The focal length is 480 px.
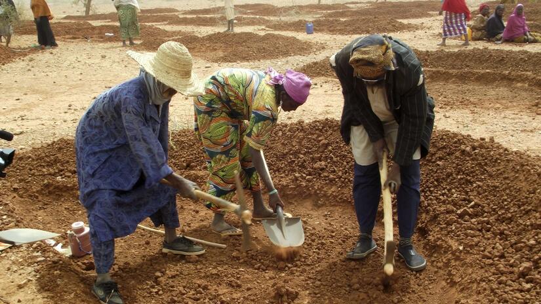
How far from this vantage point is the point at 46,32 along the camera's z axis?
11492 mm

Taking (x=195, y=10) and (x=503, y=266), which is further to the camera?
(x=195, y=10)

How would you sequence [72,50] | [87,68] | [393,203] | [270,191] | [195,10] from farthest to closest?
[195,10]
[72,50]
[87,68]
[393,203]
[270,191]

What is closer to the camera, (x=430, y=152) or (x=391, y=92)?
(x=391, y=92)

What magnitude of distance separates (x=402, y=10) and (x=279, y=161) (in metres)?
15.8

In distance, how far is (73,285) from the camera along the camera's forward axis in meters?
2.69

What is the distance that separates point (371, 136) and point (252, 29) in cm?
1287

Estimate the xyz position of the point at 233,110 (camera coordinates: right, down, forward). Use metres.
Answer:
(-0.24, -0.27, 3.09)

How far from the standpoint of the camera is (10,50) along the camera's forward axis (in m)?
11.0

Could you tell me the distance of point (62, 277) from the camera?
8.96 feet

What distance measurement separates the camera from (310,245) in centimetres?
335

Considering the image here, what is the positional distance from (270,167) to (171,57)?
2.09m

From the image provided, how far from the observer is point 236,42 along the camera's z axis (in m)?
11.2

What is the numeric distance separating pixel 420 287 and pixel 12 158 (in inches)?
92.7

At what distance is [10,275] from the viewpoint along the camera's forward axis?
2756 mm

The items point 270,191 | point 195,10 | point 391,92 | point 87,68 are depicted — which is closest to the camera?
point 391,92

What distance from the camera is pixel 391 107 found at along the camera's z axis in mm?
2547

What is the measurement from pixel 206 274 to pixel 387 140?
1.39 metres

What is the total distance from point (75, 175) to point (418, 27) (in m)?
12.0

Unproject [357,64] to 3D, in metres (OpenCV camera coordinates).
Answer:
(0.42, -0.42, 2.30)

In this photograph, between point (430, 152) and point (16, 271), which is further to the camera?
point (430, 152)

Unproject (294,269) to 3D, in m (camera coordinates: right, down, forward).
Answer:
(0.16, 0.76, 3.08)

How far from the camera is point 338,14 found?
18.1 metres
